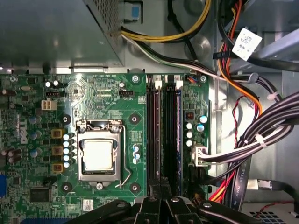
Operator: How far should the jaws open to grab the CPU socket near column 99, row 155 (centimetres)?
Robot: 4.5
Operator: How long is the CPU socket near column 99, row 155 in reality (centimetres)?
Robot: 6.6
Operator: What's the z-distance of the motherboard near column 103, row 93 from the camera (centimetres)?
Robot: 20.0
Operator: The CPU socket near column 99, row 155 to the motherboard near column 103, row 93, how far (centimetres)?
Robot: 6.6
